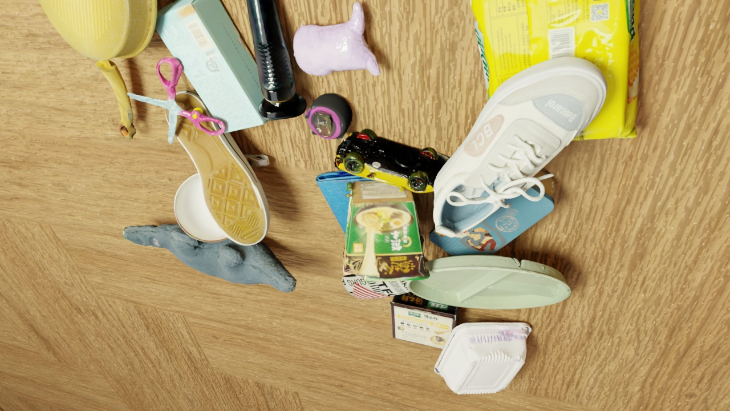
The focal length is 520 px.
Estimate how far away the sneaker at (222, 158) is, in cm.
77.6
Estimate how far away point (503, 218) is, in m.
0.658
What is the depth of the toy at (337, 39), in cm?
61.2
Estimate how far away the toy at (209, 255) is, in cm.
90.7
